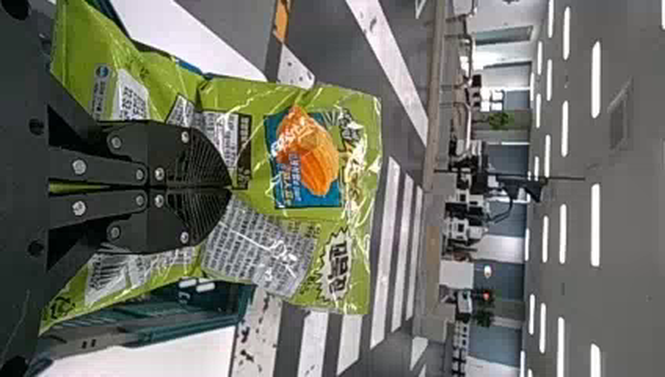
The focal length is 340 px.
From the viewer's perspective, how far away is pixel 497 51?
42.903 ft

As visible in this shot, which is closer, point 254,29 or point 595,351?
point 254,29

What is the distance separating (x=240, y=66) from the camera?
1.865 ft

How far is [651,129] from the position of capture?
11.921 feet

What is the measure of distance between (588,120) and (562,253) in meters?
3.028

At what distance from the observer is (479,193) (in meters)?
9.411

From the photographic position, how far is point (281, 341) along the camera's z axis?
2.113 meters

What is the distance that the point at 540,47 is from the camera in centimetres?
1164.4

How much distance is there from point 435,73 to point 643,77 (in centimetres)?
318.6

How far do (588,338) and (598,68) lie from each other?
435.3 cm

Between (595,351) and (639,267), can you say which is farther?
(595,351)

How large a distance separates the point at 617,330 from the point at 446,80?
4.973 m

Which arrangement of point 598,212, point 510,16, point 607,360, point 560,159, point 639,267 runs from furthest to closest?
1. point 510,16
2. point 560,159
3. point 598,212
4. point 607,360
5. point 639,267

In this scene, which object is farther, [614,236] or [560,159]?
[560,159]

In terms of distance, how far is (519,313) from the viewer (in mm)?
12425

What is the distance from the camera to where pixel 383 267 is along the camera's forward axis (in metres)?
4.134

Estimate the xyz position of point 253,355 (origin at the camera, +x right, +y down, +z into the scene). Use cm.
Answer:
(-43.7, 93.0, 186.4)

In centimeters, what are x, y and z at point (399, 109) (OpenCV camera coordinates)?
(86.5, -101.3, 443.3)

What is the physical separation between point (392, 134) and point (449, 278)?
17.291 feet

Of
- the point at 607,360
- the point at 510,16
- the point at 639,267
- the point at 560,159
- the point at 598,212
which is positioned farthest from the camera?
the point at 510,16

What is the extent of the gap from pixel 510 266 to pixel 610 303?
9177mm

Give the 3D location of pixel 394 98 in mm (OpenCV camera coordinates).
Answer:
(762, -1096, 4198)

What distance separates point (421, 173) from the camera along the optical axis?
19.652 feet
